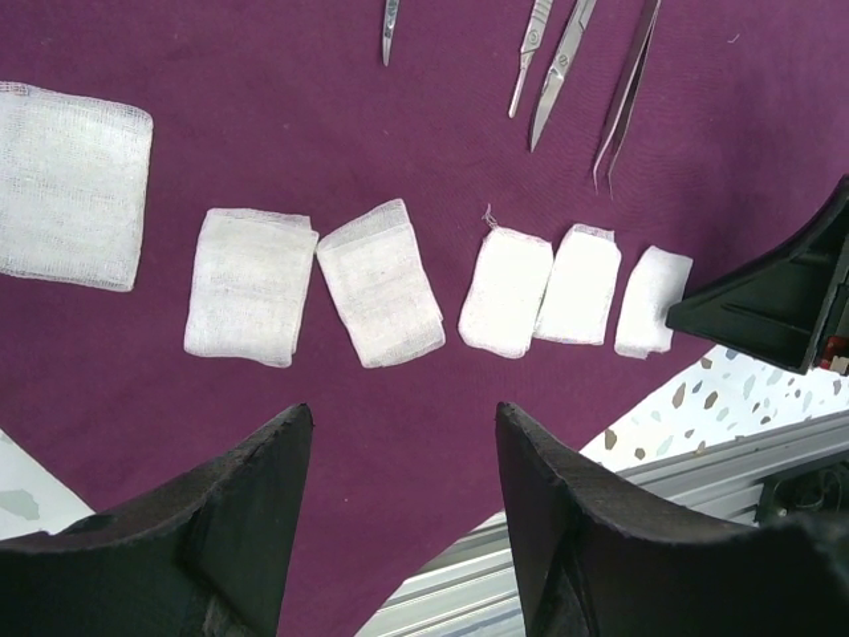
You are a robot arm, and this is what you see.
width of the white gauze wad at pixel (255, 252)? 4.8 centimetres.
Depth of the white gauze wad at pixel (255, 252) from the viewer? 22.3 centimetres.
